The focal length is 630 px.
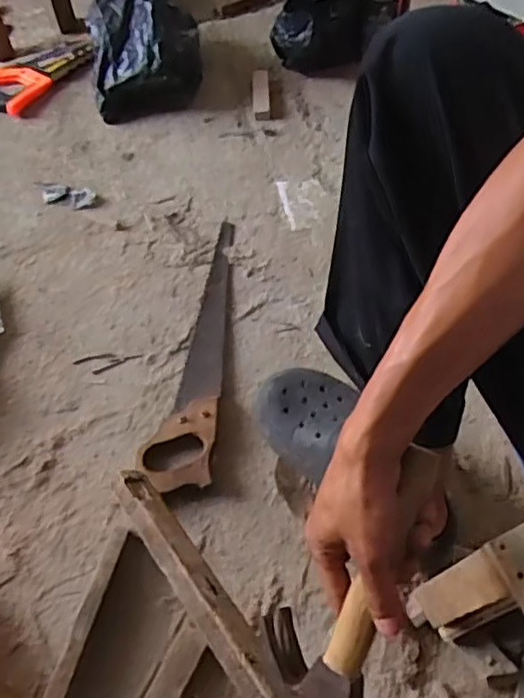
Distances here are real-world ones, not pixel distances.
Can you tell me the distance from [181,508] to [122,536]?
0.072 meters

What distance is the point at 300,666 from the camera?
0.493 m

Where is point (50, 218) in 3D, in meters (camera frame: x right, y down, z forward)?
(-0.316, -0.197, 0.955)

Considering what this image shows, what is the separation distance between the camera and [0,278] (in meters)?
0.911

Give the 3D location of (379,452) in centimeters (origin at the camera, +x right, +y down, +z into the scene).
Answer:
(7.6, 6.7, 40.9)

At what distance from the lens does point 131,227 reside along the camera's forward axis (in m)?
0.951

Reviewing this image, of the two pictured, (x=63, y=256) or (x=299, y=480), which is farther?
(x=63, y=256)

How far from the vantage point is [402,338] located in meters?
0.402

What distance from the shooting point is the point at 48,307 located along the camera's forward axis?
0.889 m

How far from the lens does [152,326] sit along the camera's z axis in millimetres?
867

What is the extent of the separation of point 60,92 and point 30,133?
9.1cm

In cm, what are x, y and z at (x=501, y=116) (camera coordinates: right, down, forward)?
(16.0, -15.5, 40.9)

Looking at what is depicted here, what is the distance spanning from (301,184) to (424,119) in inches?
22.57

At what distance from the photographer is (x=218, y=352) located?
833mm

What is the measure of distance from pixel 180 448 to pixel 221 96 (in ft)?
2.109

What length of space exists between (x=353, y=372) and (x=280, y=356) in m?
0.232

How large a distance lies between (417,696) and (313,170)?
28.40 inches

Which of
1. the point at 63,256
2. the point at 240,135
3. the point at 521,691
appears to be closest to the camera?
the point at 521,691

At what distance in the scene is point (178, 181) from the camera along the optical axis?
989mm

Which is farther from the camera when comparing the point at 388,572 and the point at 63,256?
the point at 63,256

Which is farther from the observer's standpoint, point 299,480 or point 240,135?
point 240,135

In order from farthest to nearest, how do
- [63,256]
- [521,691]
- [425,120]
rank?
[63,256] → [521,691] → [425,120]

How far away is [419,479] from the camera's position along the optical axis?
0.436 meters
